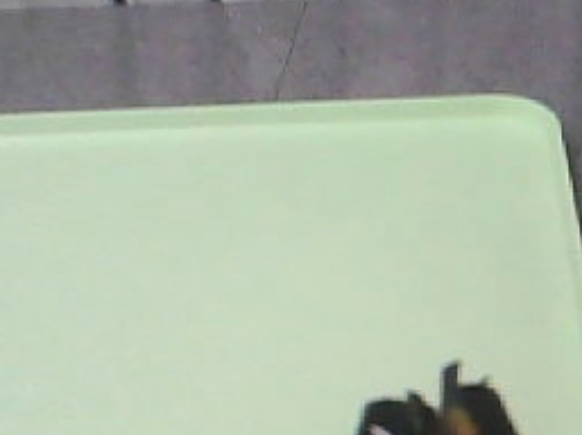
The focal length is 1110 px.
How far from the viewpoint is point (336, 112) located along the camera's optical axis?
23.15 inches

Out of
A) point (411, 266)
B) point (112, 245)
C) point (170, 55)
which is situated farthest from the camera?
point (170, 55)

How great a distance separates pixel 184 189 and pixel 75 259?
0.217ft

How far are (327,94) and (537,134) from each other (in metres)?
0.13

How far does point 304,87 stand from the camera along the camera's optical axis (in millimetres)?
640

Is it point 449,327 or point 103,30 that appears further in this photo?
point 103,30

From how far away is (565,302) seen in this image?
0.44 m

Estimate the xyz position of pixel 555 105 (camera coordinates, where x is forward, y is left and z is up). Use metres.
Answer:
(0.590, -0.143, 0.060)

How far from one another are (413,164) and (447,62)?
122 mm

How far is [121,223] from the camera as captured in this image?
1.740 feet

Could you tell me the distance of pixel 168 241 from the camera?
513 mm

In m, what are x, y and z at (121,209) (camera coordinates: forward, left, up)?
(0.540, 0.079, 0.004)

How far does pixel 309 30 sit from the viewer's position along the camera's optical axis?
70.8 centimetres

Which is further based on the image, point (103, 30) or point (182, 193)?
point (103, 30)

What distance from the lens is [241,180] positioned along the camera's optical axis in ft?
1.81

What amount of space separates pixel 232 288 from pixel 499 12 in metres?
0.32

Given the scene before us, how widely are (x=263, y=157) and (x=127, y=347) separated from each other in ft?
0.48

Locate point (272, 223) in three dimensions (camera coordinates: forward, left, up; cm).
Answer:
(51.7, 0.8, -0.3)

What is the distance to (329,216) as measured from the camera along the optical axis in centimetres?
51.7

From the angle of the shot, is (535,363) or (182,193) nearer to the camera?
(535,363)

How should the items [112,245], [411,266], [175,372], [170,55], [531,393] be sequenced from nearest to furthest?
1. [531,393]
2. [175,372]
3. [411,266]
4. [112,245]
5. [170,55]

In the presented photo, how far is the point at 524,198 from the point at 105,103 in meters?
0.26

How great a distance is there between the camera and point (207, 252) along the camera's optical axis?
1.652 feet
